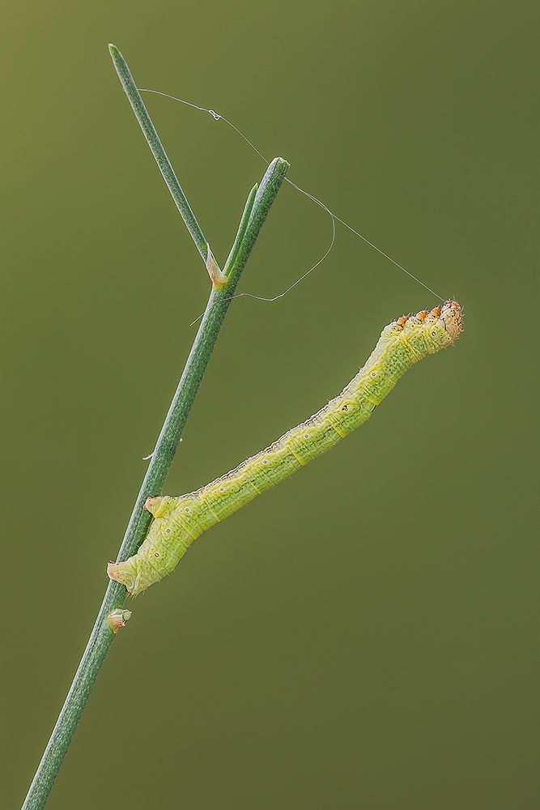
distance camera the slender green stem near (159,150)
6 centimeters
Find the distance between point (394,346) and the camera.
8 centimeters
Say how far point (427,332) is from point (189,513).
2 centimeters
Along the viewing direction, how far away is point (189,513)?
7 centimeters
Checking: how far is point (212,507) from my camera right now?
8 centimeters
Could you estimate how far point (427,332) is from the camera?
8 centimeters
